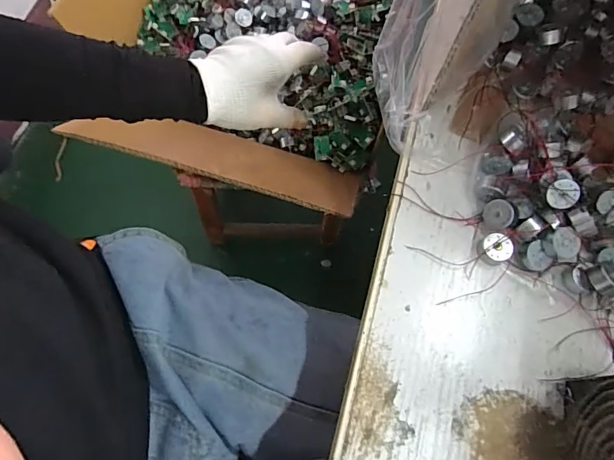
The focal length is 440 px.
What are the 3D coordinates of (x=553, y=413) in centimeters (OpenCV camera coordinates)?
(17.7, 13.2, 31.3)

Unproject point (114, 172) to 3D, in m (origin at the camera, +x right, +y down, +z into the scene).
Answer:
(-0.557, -0.167, 1.262)

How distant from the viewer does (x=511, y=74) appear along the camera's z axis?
408 millimetres

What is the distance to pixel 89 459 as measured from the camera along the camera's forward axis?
37.0cm

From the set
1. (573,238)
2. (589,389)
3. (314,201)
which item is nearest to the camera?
(589,389)

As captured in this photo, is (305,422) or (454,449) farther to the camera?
(305,422)

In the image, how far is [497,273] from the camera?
34.7cm

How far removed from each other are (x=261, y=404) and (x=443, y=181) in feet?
0.821

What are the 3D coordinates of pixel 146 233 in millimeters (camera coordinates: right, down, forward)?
(-156, 3, 425)

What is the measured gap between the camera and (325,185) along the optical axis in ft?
1.684

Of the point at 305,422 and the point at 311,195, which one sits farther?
the point at 311,195

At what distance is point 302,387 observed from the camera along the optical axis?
383 millimetres

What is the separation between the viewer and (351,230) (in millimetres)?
1004

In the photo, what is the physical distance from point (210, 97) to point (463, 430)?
0.342 meters

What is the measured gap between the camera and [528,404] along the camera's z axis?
0.315 m

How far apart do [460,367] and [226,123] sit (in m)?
0.294

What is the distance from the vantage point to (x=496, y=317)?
338mm

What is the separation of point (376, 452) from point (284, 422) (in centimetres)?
11.4

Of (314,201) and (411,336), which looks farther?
(314,201)

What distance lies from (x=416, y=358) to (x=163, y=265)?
9.44 inches

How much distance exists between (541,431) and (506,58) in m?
0.317

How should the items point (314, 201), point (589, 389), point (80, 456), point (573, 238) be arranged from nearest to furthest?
point (589, 389) → point (573, 238) → point (80, 456) → point (314, 201)

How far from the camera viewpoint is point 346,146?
0.556 metres
